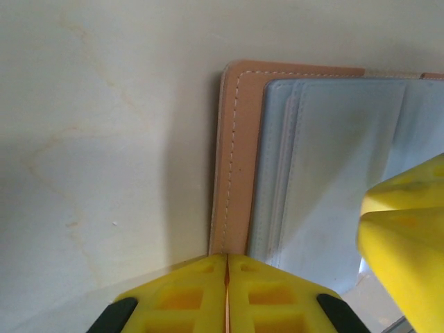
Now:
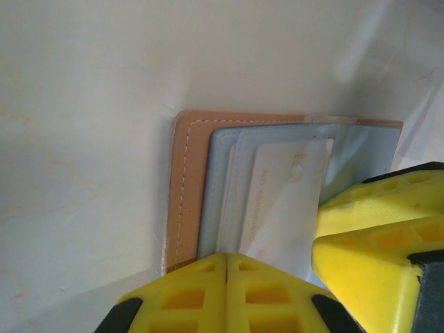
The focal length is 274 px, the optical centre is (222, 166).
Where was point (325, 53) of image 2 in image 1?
out of view
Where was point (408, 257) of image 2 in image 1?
out of view
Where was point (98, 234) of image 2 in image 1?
[148, 169]
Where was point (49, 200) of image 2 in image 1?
[102, 125]
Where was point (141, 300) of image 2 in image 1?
on the gripper
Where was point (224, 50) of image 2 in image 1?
out of view
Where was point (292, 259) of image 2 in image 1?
[344, 226]
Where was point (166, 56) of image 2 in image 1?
out of view
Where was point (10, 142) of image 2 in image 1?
[66, 56]
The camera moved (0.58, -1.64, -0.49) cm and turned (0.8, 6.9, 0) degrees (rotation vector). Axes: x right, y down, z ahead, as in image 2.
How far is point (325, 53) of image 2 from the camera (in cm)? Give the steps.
Match in image 1: out of view, so can't triangulate
Estimated depth ≈ 10.8 cm
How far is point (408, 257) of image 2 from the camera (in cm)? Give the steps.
Match in image 1: out of view, so can't triangulate
Estimated depth ≈ 7.9 cm
